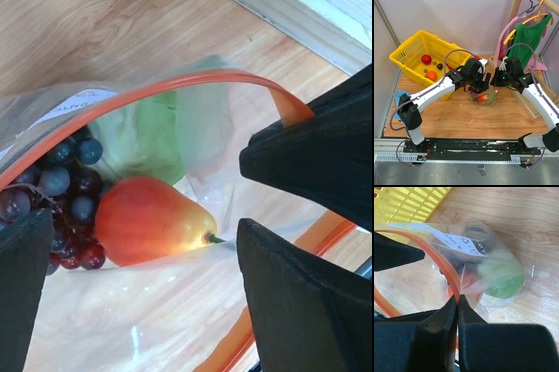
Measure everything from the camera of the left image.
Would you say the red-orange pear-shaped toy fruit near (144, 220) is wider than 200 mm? No
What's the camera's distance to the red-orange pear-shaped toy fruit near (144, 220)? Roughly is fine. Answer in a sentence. Along the camera's viewing axis, the red-orange pear-shaped toy fruit near (144, 220) is 223 mm out.
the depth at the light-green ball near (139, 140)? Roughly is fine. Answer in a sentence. The light-green ball near (139, 140) appears at a camera distance of 255 mm.
